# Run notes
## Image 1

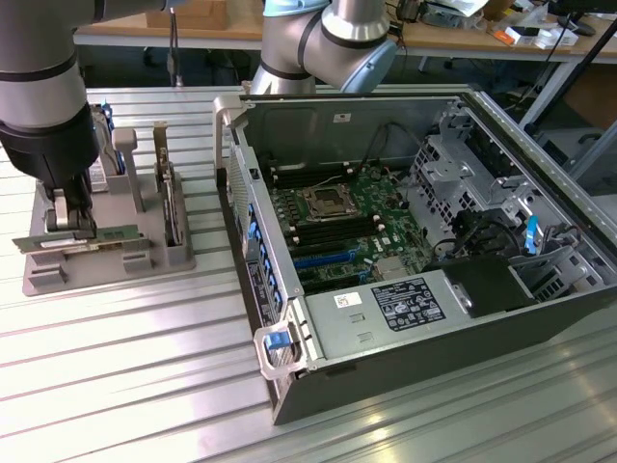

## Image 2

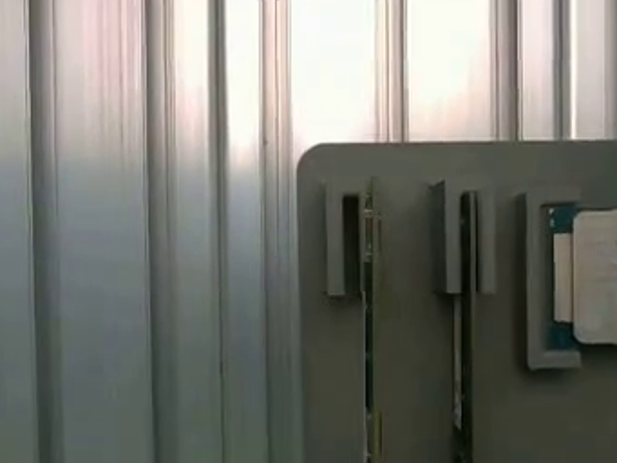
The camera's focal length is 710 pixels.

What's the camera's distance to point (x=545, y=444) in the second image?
About 234 mm

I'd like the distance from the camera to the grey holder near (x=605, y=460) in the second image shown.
About 234 mm

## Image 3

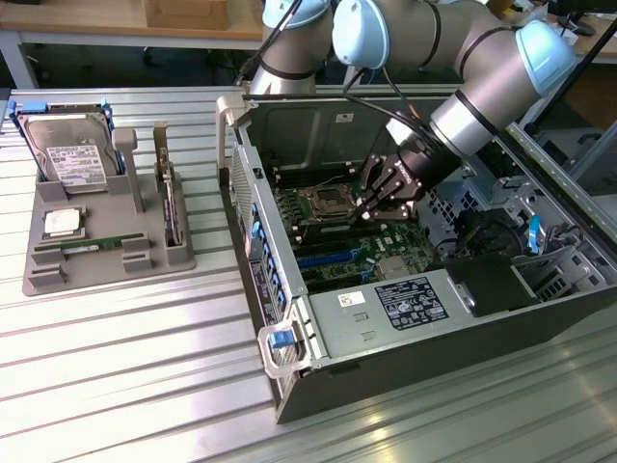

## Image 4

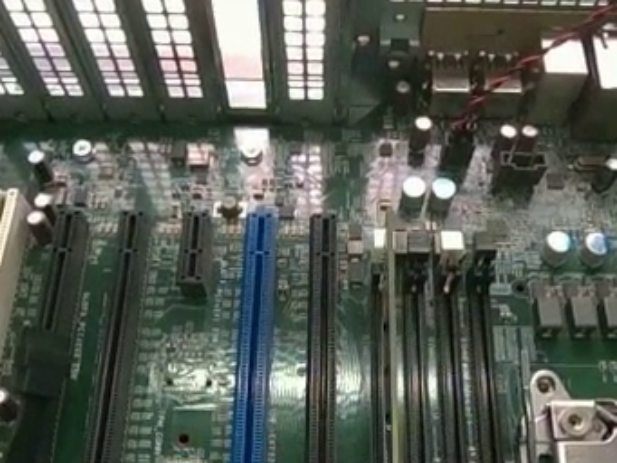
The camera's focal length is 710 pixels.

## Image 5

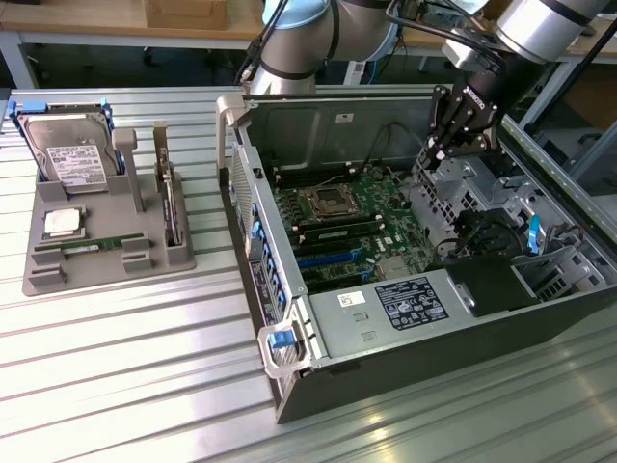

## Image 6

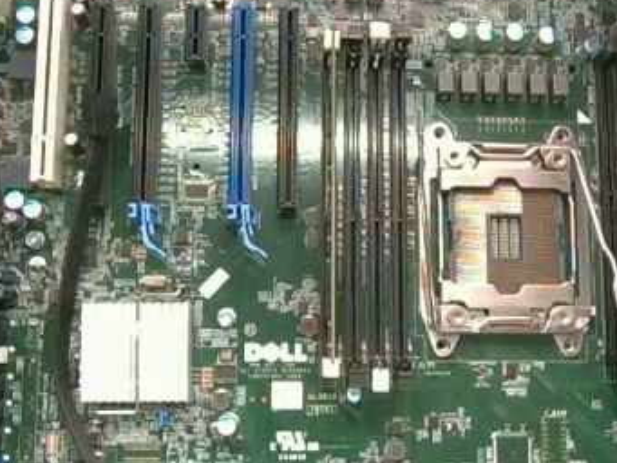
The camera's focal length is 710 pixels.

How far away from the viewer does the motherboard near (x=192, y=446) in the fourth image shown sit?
About 204 mm

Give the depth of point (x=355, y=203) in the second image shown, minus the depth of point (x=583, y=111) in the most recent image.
-104 mm

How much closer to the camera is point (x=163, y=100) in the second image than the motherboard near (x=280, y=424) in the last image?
47 mm

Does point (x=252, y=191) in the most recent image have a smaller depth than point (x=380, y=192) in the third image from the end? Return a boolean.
False

